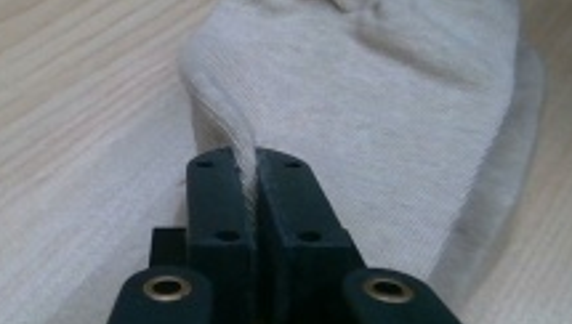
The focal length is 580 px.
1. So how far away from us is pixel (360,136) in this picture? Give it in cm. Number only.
12.4
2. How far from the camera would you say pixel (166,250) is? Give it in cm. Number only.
8.6
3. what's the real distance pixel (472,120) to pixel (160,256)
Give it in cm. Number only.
7.6
